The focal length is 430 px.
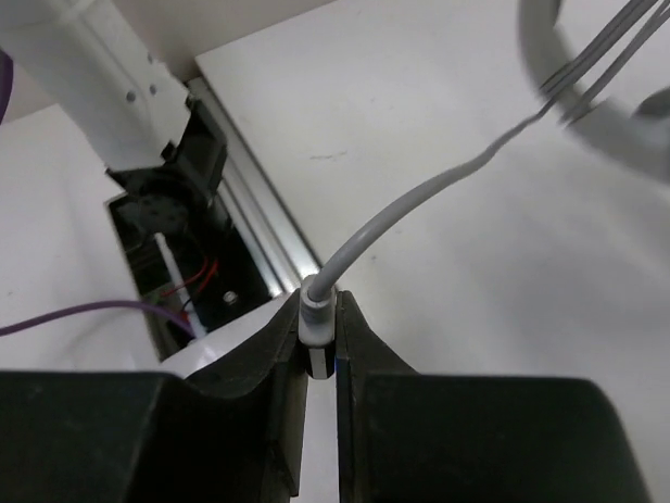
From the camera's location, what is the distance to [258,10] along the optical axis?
1.910 ft

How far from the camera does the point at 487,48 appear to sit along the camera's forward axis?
552mm

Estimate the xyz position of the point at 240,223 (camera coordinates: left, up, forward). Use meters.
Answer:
(0.098, 0.029, 0.445)

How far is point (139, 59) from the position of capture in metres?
0.27

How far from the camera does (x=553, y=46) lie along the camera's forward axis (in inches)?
9.74

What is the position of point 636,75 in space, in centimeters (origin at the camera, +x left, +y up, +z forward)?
(-36.9, 21.5, 50.8)

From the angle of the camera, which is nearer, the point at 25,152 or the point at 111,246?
the point at 111,246

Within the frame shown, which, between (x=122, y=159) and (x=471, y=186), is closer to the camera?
(x=122, y=159)

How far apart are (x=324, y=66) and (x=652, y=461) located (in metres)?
0.53

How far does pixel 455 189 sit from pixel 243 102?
0.29m

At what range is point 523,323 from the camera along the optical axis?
37.0 cm

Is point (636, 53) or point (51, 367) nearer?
point (51, 367)

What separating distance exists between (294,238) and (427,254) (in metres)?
0.13

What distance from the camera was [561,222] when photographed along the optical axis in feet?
1.37

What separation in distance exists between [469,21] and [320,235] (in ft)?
1.30

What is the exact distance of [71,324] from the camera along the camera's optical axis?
403mm

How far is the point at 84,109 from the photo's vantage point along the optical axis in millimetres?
262
